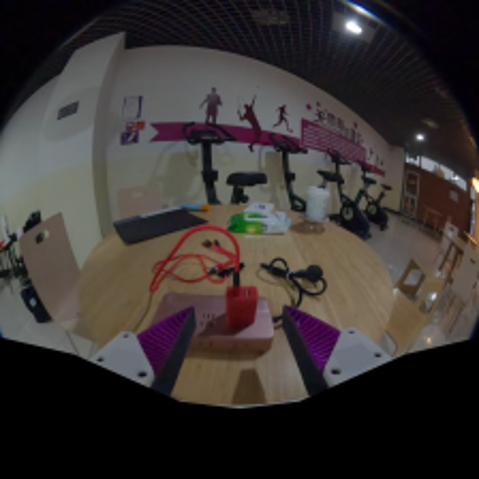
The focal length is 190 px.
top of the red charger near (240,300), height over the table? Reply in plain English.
Its top is 7.7 centimetres up.
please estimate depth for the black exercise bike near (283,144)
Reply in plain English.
Roughly 211.2 centimetres.
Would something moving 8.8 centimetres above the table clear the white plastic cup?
no
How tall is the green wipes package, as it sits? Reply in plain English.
I'd say 4.2 centimetres.
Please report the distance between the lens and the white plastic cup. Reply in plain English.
61.2 centimetres, roughly.
